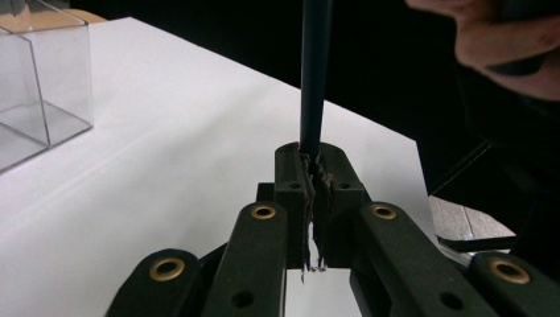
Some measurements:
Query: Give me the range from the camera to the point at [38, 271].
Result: 5.9 inches
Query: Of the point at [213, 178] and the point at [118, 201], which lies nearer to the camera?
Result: the point at [118, 201]
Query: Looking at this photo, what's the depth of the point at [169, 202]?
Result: 8.2 inches
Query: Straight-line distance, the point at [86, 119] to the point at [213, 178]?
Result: 4.5 inches
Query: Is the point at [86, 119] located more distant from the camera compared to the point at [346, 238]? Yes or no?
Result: yes
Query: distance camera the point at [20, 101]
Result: 6.9 inches
